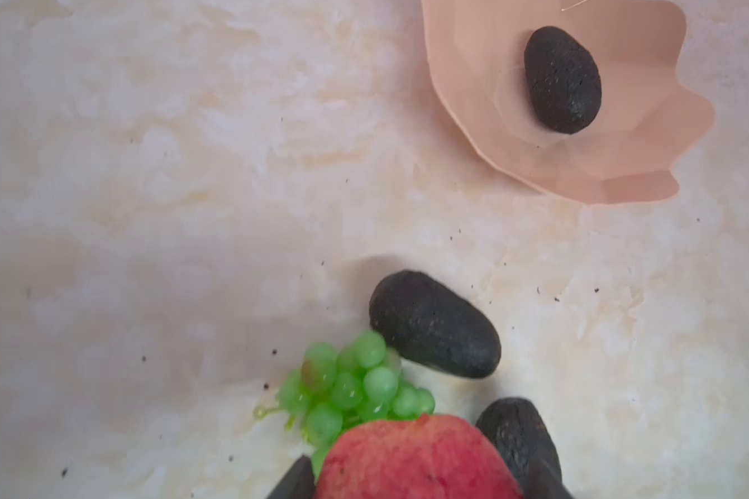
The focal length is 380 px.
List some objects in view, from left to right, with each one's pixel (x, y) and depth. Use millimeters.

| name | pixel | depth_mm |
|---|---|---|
| green grape bunch | [332, 392] | 197 |
| black oval fruit | [429, 325] | 226 |
| black oval fruit | [514, 426] | 227 |
| black oval fruit | [563, 78] | 297 |

